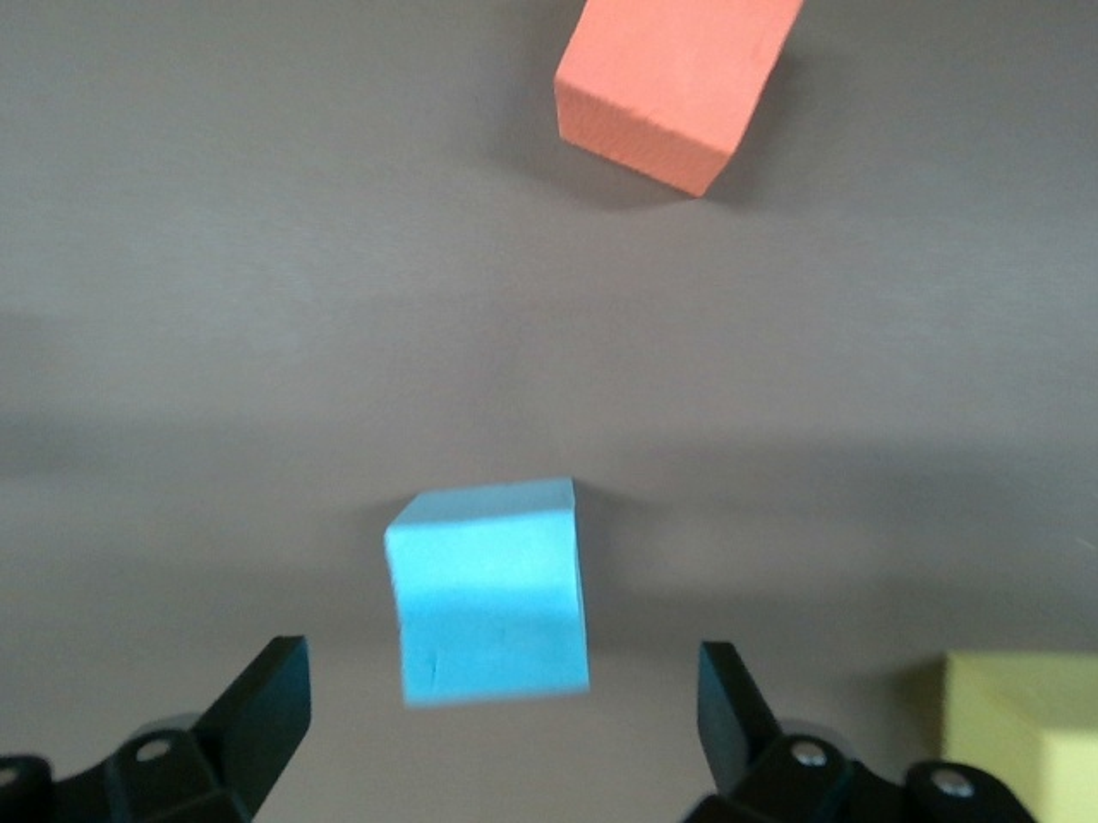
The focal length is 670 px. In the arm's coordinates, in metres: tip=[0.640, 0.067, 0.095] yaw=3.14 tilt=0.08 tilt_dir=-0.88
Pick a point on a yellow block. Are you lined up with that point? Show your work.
Yellow block: pixel (1030, 736)
Spot straight below the gripper: (526, 588)
Error right in the image ≈ 0.171 m
Error up in the image ≈ -0.058 m
Image right, in the arm's axes = (cos(yaw), sin(yaw)) = (cos(3.14), sin(3.14)) = (-1.000, 0.002)
Image up, in the arm's axes = (-sin(yaw), cos(yaw)) = (-0.002, -1.000)
Move = error right × image right + error up × image up = 0.171 × (-1.000, 0.002) + (-0.058) × (-0.002, -1.000) = (-0.171, 0.058) m
Goal = tip + move = (0.640, 0.067) + (-0.171, 0.058) = (0.469, 0.125) m
Length of the move = √((-0.171)² + 0.058²) = 0.181 m
Lined up (within 0.02 m)? 0.181 ≥ 0.02, so no
